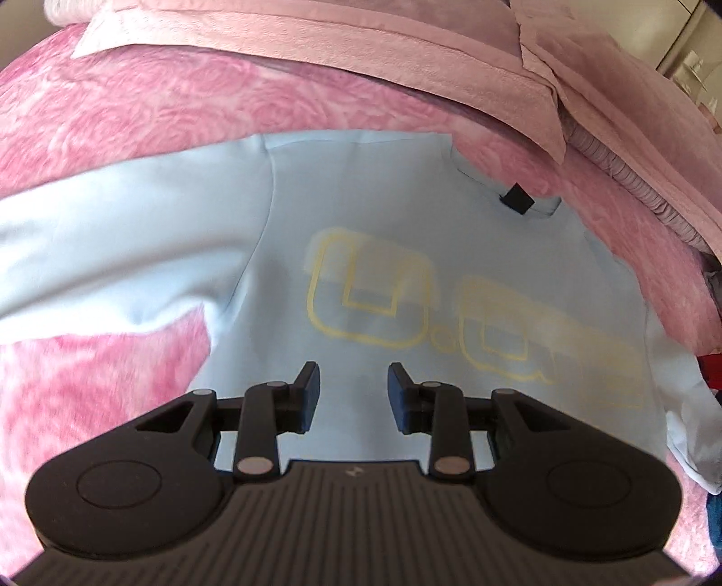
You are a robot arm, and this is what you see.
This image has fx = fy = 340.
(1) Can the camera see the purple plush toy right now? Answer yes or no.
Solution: no
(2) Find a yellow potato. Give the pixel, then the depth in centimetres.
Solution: This photo doesn't show any yellow potato.
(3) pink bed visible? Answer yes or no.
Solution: yes
